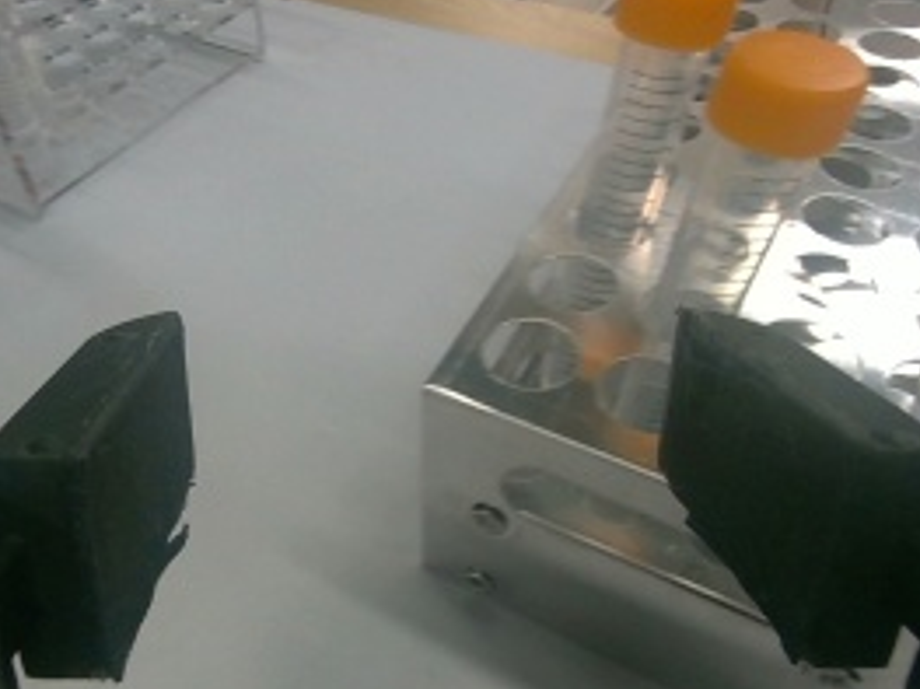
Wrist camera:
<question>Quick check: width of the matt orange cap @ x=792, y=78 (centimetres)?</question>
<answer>2.0</answer>
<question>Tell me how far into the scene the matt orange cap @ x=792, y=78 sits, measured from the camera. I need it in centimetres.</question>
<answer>11.0</answer>
